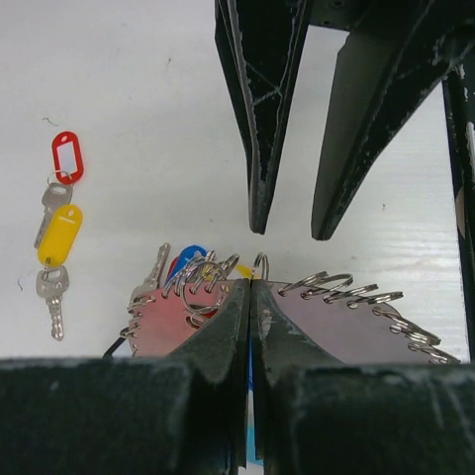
- Quick check: fingertips to the red tag at [66, 150], along the approach axis, how far?
A) 170 mm B) 300 mm
- A
- How far must the end effector move forward until its tips are level with the blue-tagged key at [192, 251]?
A) 81 mm B) 55 mm
- A
- Quick one: is the blue-tagged key at [192, 251] leftward of the tool tip?
A) No B) Yes
- B
- How far to the side of the end effector does the red tag at [66, 150] lie?
A) 148 mm to the right B) 148 mm to the left
- B
